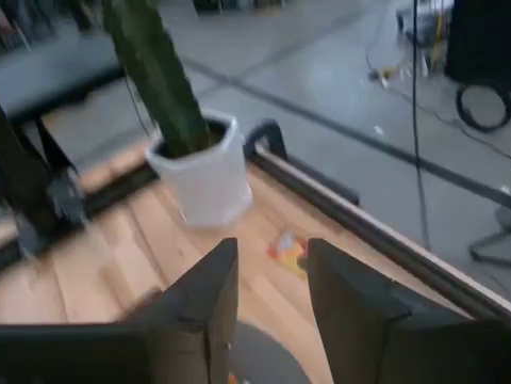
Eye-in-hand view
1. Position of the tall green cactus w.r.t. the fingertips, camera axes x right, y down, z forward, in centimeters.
(-13.0, -20.3, 26.6)
